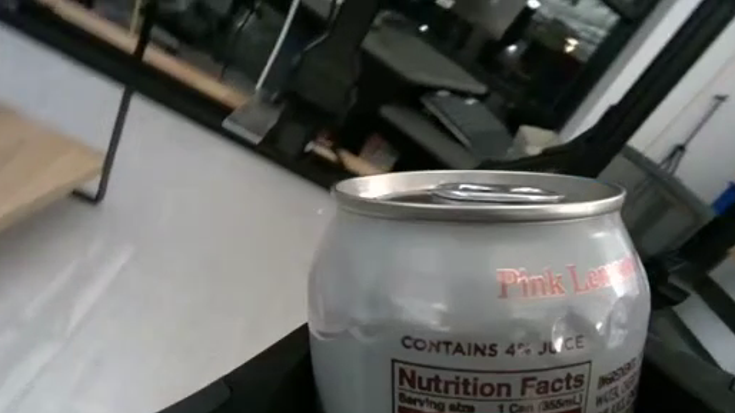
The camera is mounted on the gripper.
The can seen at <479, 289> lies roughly 1.9 in from the fingertips.
